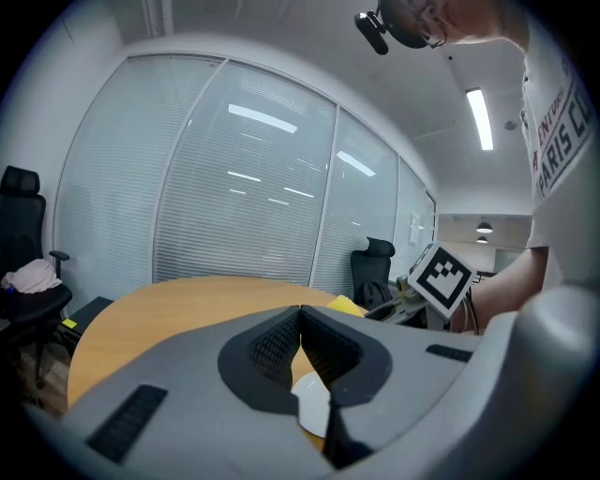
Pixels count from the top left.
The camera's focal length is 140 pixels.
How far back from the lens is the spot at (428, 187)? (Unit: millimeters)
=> From the lens, the spot at (428, 187) is about 2060 millimeters away.
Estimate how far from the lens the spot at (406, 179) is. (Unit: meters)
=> The distance between the lens and the spot at (406, 179) is 1.605 meters.
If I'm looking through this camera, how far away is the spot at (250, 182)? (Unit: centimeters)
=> From where the picture was taken, the spot at (250, 182) is about 81.7 centimeters away.
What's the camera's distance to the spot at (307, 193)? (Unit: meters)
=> Measured from the camera, the spot at (307, 193) is 0.987 meters away.
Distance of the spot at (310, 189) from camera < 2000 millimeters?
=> Yes
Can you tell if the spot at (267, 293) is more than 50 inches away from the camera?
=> No
